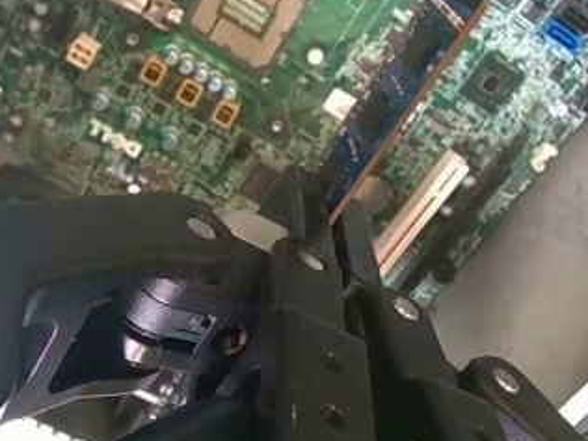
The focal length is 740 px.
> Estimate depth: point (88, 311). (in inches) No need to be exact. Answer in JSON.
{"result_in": 4}
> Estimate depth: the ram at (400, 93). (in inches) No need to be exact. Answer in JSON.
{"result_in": 6}
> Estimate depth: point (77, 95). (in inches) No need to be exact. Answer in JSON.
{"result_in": 13}
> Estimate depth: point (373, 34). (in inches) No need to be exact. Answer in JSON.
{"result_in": 13}
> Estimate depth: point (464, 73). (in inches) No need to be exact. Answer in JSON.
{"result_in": 13}
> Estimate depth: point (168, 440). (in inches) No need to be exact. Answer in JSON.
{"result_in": 3}
